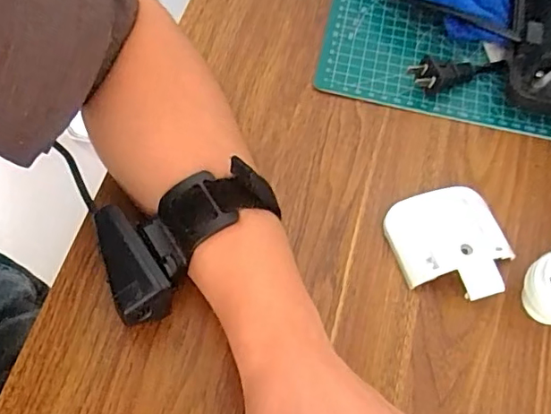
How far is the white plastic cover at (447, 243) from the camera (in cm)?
34.2
